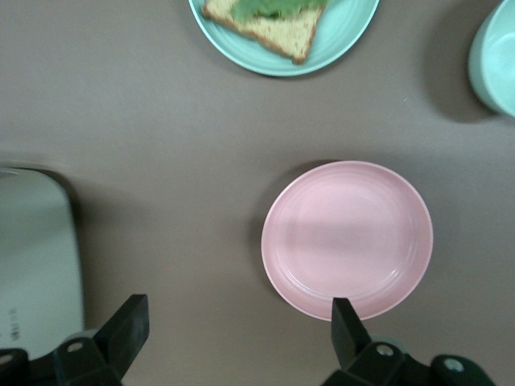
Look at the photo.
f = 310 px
**State whether the green bowl @ 494,28 appears left or right of the gripper.**
Right.

**In gripper-forward terms, how far away is the plate @ 348,231 from the tips?**
22.1 centimetres.

**Lateral offset, tool tip to the plate @ 348,231?**
11.8 centimetres right.

**Would moving the gripper 31 centimetres in its pointing direction leave it still before the green bowl @ 494,28?**
Nope.

